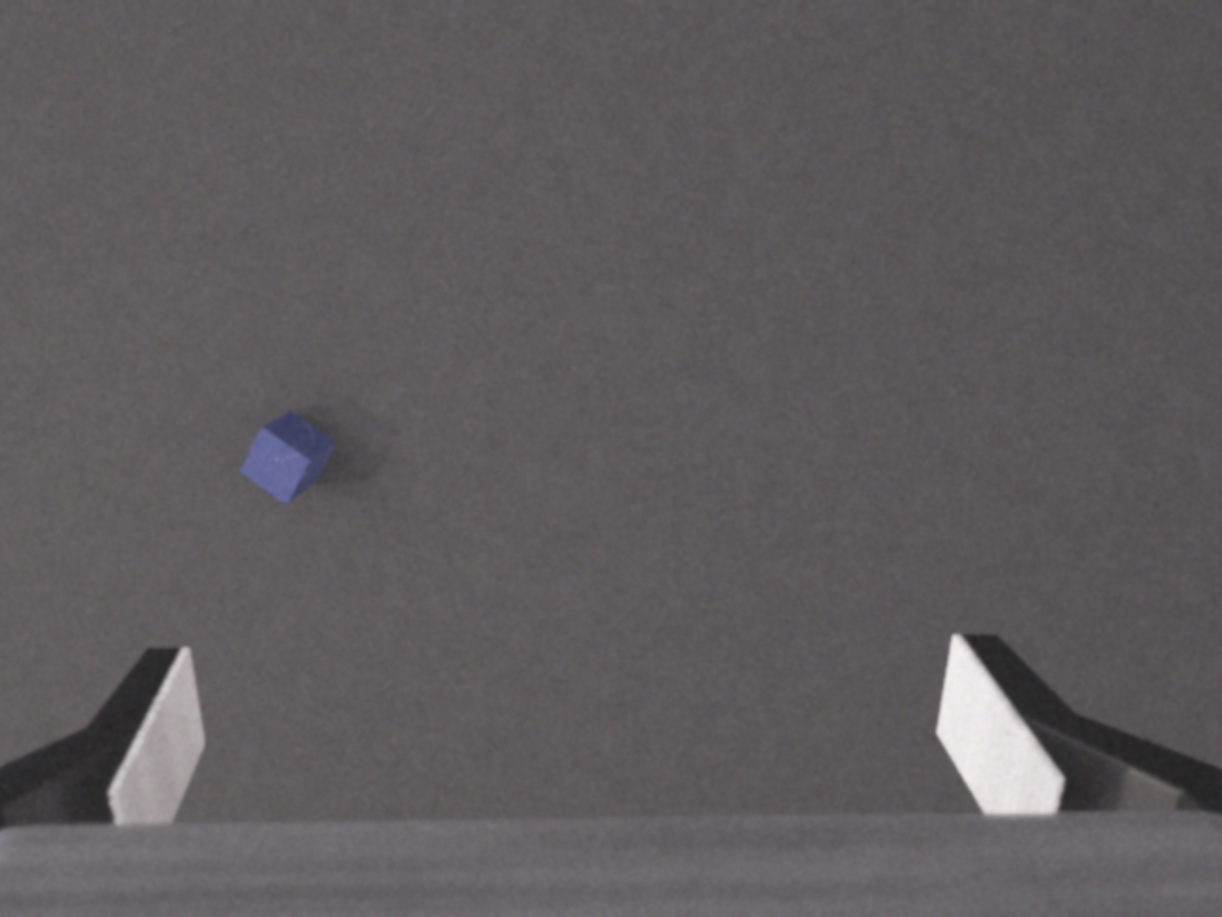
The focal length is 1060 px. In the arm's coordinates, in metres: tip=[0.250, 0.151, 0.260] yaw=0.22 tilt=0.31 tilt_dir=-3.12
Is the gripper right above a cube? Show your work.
Cube: at (287, 457)
Spot straight below the gripper: (719, 381)
Offset right in the picture ≈ -0.124 m
Offset up in the picture ≈ -0.027 m
Picture right, in the arm's axes = (cos(yaw), sin(yaw)) = (cos(0.22), sin(0.22)) = (0.976, 0.218)
Picture up, in the arm's axes = (-sin(yaw), cos(yaw)) = (-0.218, 0.976)
Move = offset right · picture right + offset up · picture up = -0.124 · (0.976, 0.218) + (-0.027) · (-0.218, 0.976) = (-0.115, -0.053) m
Goal = tip + move = (0.250, 0.151) + (-0.115, -0.053) = (0.135, 0.098) m
Distance to move = √((-0.115)² + (-0.053)²) = 0.127 m
Lined up (within 0.02 m)? 0.127 ≥ 0.02, so no
